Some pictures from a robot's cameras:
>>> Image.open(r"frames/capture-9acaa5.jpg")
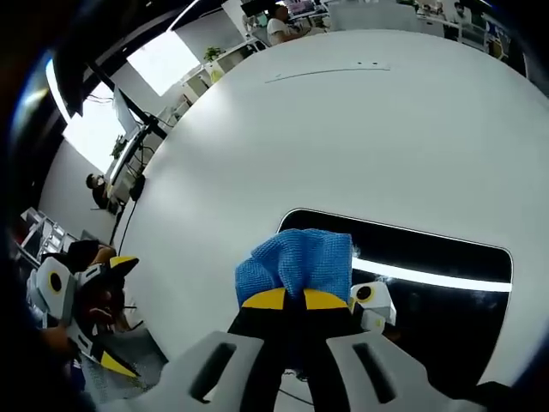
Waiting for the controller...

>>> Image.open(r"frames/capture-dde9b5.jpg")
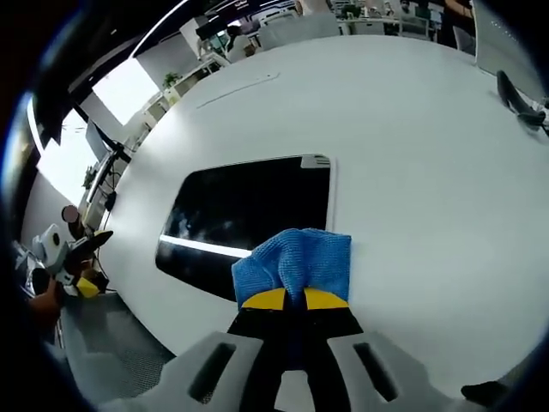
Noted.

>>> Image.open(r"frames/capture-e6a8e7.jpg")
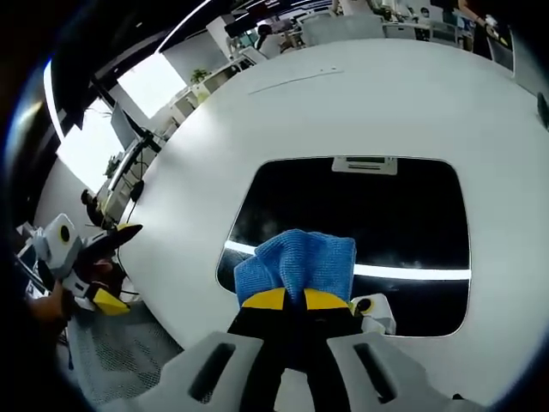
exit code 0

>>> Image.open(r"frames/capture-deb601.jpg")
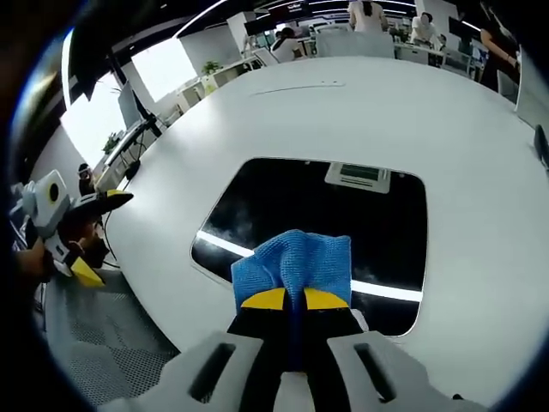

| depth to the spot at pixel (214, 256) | 17.2 centimetres. |
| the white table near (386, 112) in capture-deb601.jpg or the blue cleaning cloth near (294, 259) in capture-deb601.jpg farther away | The white table. |
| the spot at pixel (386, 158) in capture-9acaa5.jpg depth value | 15.7 centimetres. |
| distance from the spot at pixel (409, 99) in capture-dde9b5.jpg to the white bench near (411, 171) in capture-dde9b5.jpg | 16.1 centimetres. |
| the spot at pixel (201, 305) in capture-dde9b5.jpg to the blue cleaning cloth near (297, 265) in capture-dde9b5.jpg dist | 12.6 centimetres. |
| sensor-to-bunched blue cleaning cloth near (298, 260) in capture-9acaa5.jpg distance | 11.1 centimetres. |
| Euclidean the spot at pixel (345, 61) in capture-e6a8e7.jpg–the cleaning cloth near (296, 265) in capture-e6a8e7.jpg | 56.7 centimetres. |
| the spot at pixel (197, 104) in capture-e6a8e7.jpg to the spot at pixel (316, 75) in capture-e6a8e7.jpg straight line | 478.2 centimetres. |
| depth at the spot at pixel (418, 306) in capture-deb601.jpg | 9.2 centimetres. |
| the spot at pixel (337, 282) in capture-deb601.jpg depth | 11.0 centimetres. |
